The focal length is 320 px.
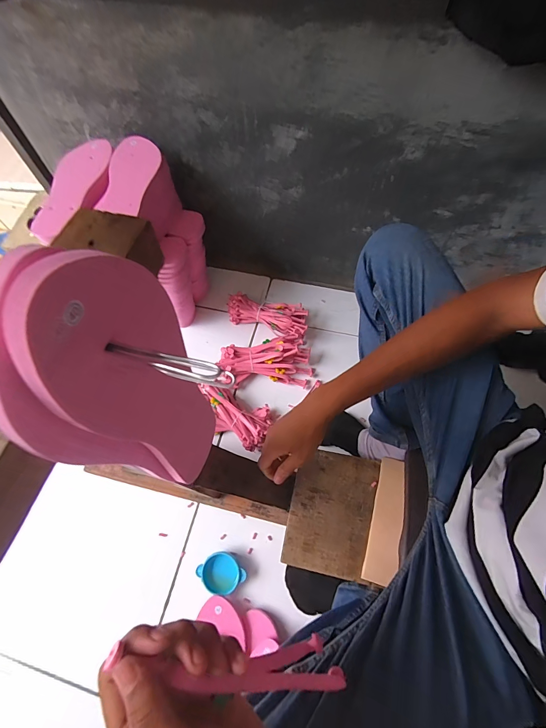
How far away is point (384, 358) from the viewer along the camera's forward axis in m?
0.41

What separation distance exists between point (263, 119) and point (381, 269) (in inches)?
13.71

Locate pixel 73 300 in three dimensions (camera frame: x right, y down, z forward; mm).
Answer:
(-88, -28, 141)

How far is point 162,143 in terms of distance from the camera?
0.65m

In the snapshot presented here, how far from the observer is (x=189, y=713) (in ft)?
0.60

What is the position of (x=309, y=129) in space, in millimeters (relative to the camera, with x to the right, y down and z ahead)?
(64, -408, 559)

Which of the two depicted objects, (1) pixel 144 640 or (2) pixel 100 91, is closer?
(1) pixel 144 640

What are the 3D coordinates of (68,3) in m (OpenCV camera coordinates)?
(-0.314, -0.554, 0.494)

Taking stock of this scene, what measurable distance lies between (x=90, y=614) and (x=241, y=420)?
0.46 metres

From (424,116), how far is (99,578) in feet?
3.27

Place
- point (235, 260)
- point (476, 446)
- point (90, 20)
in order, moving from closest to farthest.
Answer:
point (476, 446)
point (90, 20)
point (235, 260)

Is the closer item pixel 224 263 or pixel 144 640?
pixel 144 640

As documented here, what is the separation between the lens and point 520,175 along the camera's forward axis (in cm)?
53.2

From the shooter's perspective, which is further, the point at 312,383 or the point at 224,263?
the point at 224,263

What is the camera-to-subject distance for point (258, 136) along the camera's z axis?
23.18 inches

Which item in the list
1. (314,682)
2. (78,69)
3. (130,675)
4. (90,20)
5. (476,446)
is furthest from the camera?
(78,69)

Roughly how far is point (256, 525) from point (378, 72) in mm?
786

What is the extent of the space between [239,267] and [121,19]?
501mm

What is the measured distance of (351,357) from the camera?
0.79 metres

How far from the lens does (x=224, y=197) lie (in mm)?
712

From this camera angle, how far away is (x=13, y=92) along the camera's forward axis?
630mm

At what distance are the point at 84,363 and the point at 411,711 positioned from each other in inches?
15.45

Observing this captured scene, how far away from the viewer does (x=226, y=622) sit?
54.9 centimetres
